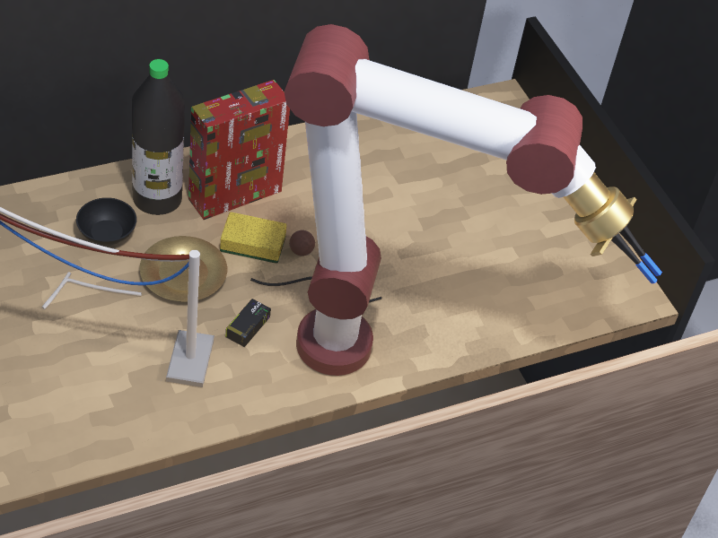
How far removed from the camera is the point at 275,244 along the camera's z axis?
2.56 meters

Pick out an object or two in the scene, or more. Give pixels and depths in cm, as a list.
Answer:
- bottle (158, 143): 248.9 cm
- ball (302, 243): 256.1 cm

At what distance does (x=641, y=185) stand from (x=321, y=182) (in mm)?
730

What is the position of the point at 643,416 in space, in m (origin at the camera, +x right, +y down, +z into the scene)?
(0.455, 0.236, 2.362)

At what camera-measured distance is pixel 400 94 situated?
202.3 centimetres

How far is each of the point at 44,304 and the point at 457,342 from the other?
693 millimetres

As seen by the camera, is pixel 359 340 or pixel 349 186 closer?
pixel 349 186

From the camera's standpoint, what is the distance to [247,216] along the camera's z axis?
2.59 meters

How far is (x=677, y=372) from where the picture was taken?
2.29 m

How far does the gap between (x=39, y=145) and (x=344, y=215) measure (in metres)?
0.91

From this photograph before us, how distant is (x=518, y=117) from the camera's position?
6.767 ft

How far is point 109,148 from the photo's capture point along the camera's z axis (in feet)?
9.63

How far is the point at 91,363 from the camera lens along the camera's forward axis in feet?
7.85

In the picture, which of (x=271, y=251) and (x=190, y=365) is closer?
(x=190, y=365)

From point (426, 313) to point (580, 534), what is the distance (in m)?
0.48

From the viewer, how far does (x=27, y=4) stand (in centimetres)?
259.6

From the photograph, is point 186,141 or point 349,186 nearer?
point 349,186

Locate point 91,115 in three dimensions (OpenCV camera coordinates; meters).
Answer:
(-0.514, -0.296, 2.851)
